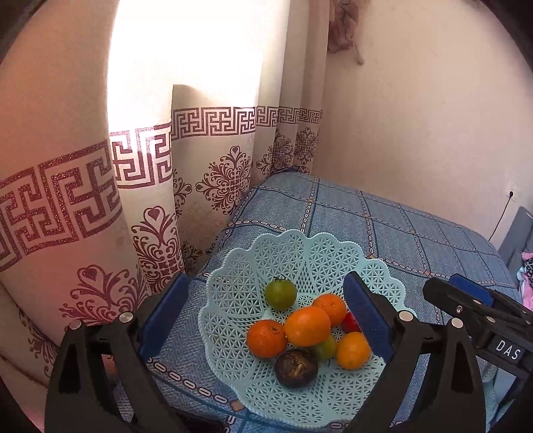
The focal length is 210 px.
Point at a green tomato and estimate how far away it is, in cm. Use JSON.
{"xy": [281, 293], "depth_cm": 20.5}
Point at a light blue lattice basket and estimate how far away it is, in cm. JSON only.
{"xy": [232, 276], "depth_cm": 20.7}
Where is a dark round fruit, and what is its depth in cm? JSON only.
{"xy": [296, 366], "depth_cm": 14.0}
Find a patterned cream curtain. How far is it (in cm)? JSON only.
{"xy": [149, 186], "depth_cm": 15.1}
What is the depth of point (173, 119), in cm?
26.4
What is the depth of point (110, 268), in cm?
10.7
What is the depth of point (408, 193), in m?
0.994
